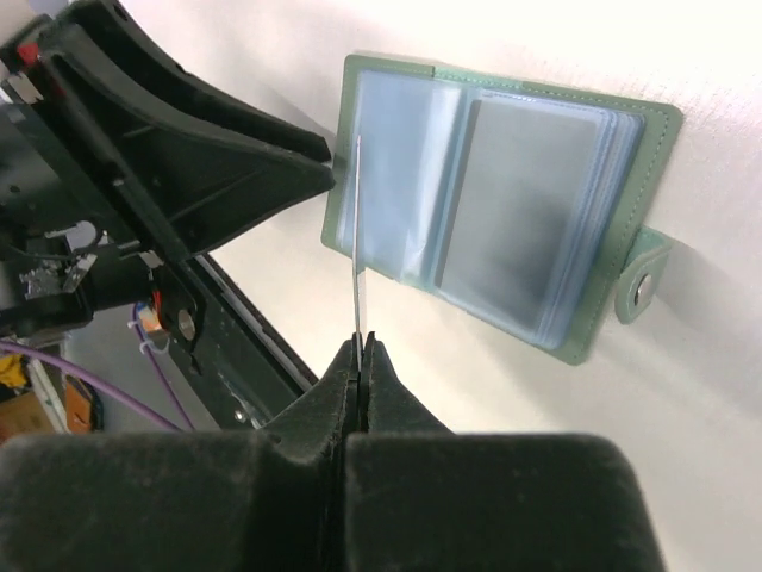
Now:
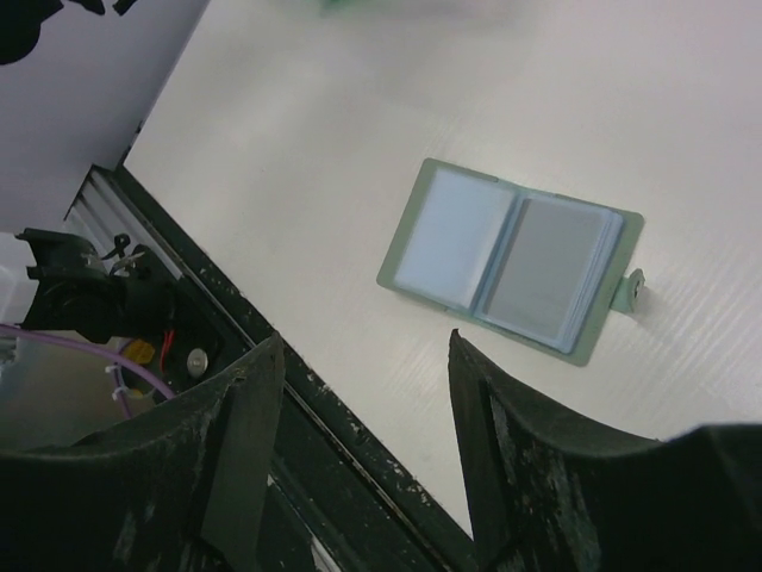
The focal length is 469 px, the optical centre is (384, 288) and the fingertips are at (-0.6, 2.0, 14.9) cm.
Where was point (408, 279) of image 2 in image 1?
[350, 238]
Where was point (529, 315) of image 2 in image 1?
[494, 293]
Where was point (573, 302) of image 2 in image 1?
[556, 275]
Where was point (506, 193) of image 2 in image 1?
[448, 95]
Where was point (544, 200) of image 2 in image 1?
[502, 101]
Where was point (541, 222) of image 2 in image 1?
[499, 142]
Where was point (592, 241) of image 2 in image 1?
[582, 172]
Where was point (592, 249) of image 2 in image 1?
[582, 186]
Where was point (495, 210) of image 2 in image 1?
[436, 126]
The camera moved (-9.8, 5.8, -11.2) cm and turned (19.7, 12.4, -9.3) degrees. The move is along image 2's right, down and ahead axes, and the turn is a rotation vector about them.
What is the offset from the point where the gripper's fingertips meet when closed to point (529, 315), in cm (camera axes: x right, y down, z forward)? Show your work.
In image 1: (494, 293)
Lens distortion: small
With the camera's turn undone = (494, 293) rotated by (-19.7, -12.4, 9.3) degrees = (378, 470)
Disparity in y = 470 - 315 = 155 px
Pixels from centre = 470 - 288 = 182 px
Depth = (focal length · move down - pixels from centre · move ahead) / disparity = (469 · 5.8 - 182 · (-11.2)) / 155 = (2720.2 - (-2038.4)) / 155 = 4758.6 / 155 = 30.7 cm
Right of the camera = (x - centre x) · depth / focal length = (529 - 384) · 30.7 / 469 = 9.5 cm
Down from the camera = (y - centre y) · depth / focal length = (315 - 288) · 30.7 / 469 = 1.8 cm
Offset = (right, down, depth) - fingertips = (9.5, 1.8, 30.7) - (-0.6, 2.0, 14.9) = (10.1, -0.2, 15.8) cm
Would closing now pinch that exact spot? no
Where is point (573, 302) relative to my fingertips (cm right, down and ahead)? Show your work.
In image 1: (556, 275)
Lens distortion: small
With the camera's turn undone = (556, 275) rotated by (-19.7, -12.4, 9.3) degrees = (440, 458)
Disparity in y = 458 - 302 = 156 px
Pixels from centre = 458 - 288 = 170 px
Depth = (focal length · move down - pixels from centre · move ahead) / disparity = (469 · 5.8 - 170 · (-11.2)) / 156 = (2720.2 - (-1904)) / 156 = 4624.2 / 156 = 29.6 cm
Right of the camera = (x - centre x) · depth / focal length = (573 - 384) · 29.6 / 469 = 11.9 cm
Down from the camera = (y - centre y) · depth / focal length = (302 - 288) · 29.6 / 469 = 0.9 cm
Offset = (right, down, depth) - fingertips = (11.9, 0.9, 29.6) - (-0.6, 2.0, 14.9) = (12.5, -1.1, 14.7) cm
Would closing now pinch that exact spot? no
